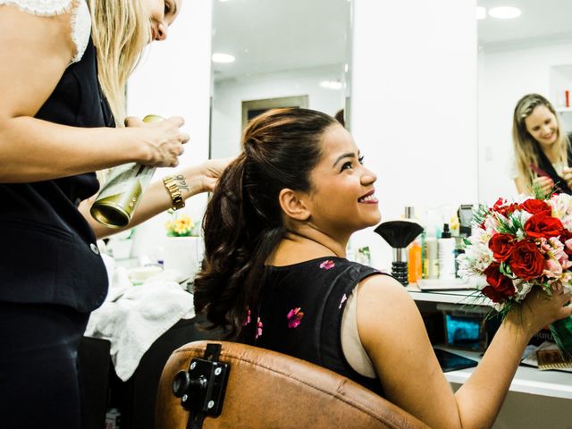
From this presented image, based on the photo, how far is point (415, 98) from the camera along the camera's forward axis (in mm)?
2525

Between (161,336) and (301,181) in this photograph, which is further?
(161,336)

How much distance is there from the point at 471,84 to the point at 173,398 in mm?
2113

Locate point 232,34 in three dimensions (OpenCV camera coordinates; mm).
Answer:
(-292, -988, 2863)

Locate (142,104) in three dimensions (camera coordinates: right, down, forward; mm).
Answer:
(-877, -675, 3193)

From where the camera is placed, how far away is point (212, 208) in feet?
4.20

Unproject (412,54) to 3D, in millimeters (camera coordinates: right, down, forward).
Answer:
(613, -778, 2531)

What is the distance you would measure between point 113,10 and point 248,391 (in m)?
0.76

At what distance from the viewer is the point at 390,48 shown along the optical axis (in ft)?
8.43

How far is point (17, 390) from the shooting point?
34.4 inches

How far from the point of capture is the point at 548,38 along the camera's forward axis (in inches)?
87.7

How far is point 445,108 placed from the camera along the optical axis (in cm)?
247

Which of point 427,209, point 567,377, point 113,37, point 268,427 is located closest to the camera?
point 268,427

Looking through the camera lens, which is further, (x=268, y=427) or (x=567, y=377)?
(x=567, y=377)

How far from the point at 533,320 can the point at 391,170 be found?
1523mm

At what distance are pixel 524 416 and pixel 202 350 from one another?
6.54ft

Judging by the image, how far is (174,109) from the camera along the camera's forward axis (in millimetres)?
3100

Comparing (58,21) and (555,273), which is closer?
(58,21)

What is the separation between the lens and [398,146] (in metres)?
2.55

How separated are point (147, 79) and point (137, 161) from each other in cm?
240

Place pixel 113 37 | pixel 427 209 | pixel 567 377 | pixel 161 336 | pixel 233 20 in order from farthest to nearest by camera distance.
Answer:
pixel 233 20
pixel 427 209
pixel 161 336
pixel 567 377
pixel 113 37

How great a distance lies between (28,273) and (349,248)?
6.06ft

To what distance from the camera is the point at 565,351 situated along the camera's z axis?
1.30 meters
